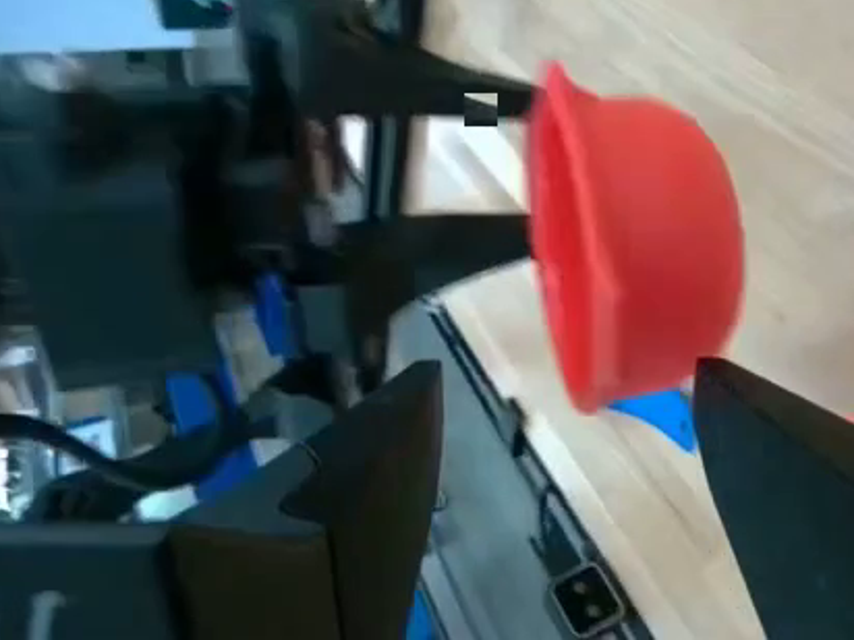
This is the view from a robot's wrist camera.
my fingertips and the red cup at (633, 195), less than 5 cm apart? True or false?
True.

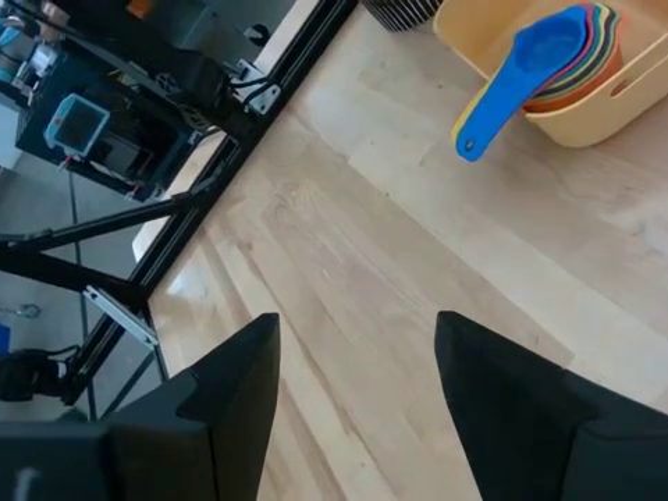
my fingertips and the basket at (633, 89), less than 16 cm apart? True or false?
False.

